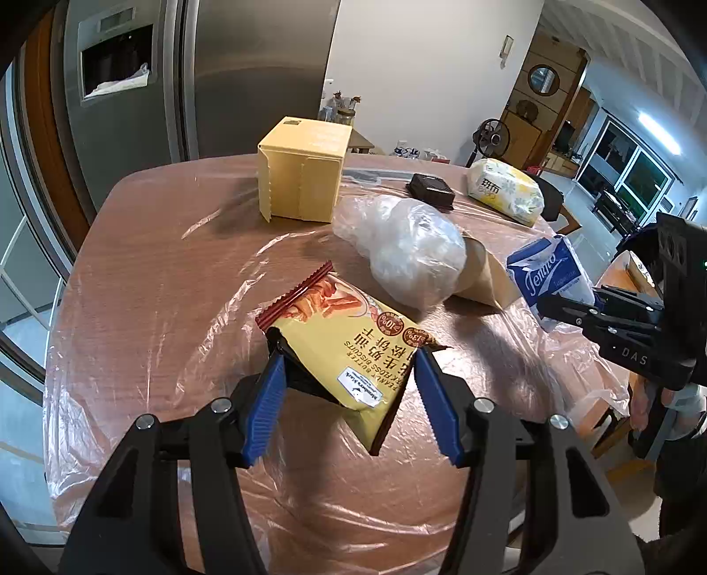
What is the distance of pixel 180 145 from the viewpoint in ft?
2.102

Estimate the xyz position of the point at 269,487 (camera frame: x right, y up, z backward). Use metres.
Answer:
(-0.045, -0.112, -0.118)

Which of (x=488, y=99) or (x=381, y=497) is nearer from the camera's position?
(x=381, y=497)

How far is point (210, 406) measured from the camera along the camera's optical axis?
73 millimetres

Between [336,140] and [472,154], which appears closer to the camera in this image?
[336,140]

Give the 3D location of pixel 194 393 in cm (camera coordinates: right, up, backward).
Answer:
(-9.7, -6.6, -14.1)

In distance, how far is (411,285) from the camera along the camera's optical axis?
171 mm

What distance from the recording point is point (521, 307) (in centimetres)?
24.5

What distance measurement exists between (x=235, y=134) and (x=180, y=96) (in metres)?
0.241

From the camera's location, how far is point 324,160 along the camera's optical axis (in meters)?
0.201

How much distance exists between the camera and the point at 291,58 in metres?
0.596

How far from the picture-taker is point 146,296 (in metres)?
0.172

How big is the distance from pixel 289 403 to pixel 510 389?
172 mm

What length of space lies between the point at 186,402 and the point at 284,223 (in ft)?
0.588

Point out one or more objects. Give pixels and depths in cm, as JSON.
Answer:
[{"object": "yellow biscuit packet", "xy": [354, 327], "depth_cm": 12.3}, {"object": "tissue pack", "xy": [553, 270], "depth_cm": 16.3}]

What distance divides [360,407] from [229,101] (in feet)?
2.923

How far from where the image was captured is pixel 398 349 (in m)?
0.118

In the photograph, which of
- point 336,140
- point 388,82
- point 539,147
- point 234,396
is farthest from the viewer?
point 539,147
